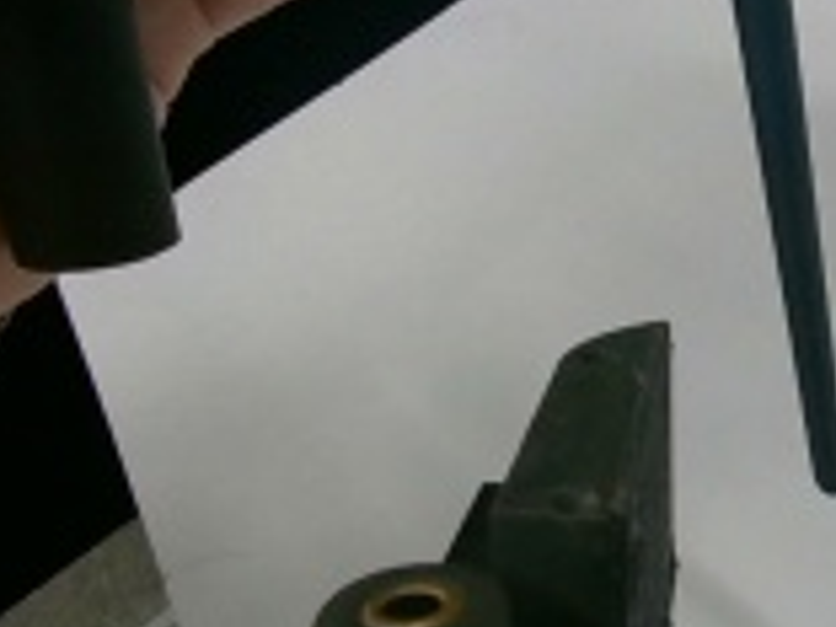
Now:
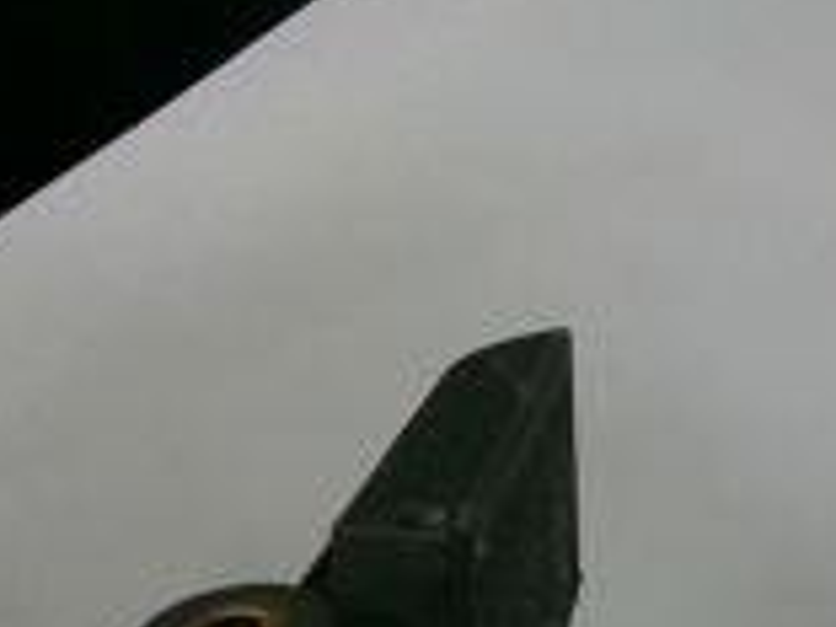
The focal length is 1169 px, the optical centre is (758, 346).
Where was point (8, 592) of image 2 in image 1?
[242, 536]
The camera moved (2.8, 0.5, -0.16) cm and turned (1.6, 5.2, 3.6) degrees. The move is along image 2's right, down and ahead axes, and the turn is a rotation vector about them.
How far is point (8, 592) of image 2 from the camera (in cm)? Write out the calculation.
In image 1: (242, 536)
Lens distortion: too large to triangulate
Depth ~ 26.7 cm
